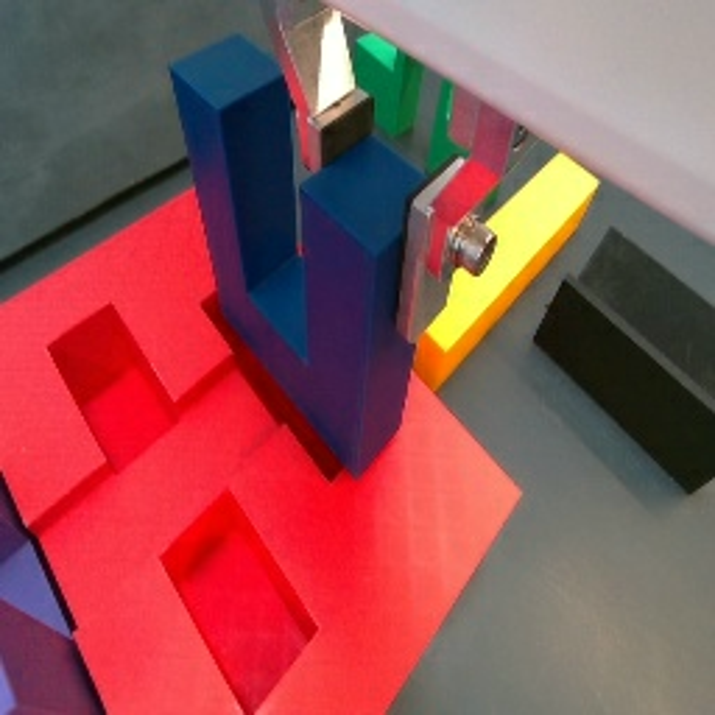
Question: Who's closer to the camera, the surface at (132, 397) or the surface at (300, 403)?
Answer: The surface at (300, 403).

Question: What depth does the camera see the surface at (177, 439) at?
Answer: About 0.208m.

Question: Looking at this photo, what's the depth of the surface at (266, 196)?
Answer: About 0.182m.

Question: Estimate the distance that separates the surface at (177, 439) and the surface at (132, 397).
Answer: About 0.065m.

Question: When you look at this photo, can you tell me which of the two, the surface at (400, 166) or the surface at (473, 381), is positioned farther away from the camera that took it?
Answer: The surface at (473, 381).

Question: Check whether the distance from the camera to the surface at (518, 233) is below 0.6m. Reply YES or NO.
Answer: YES.

